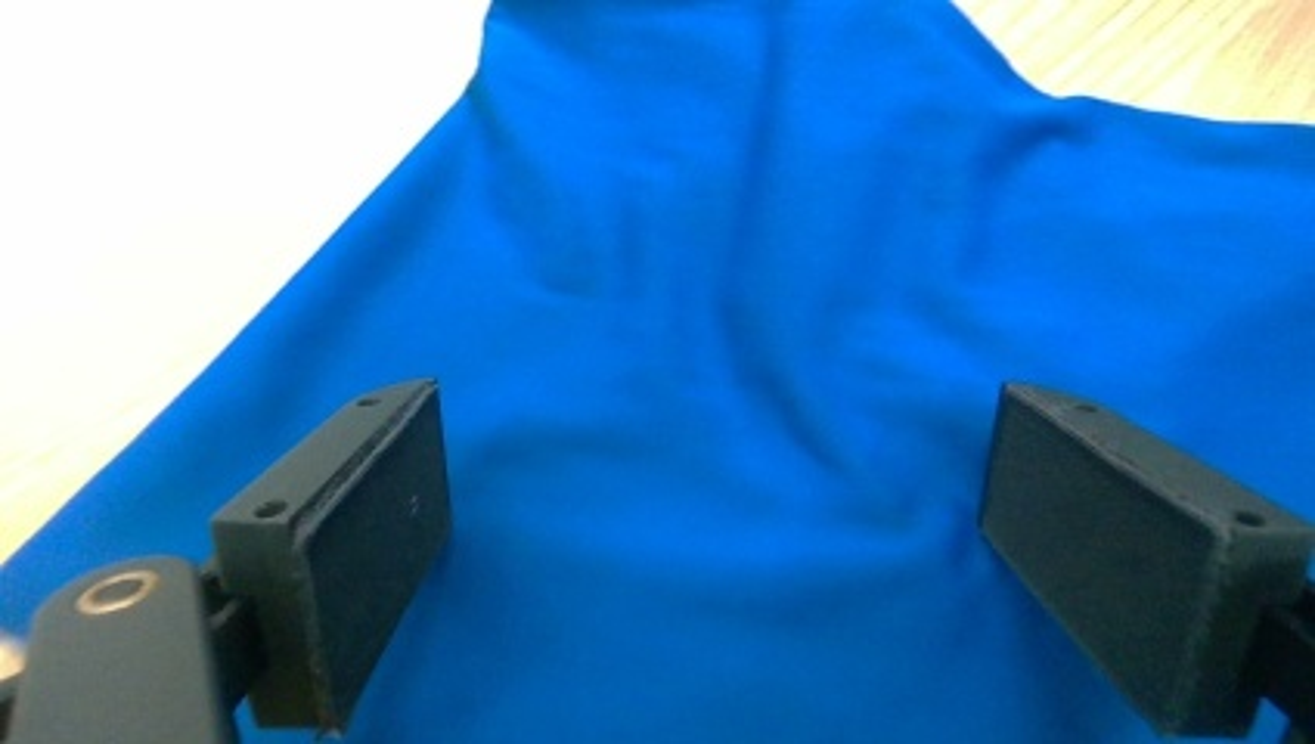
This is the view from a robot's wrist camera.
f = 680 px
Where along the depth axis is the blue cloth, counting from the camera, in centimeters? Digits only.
12
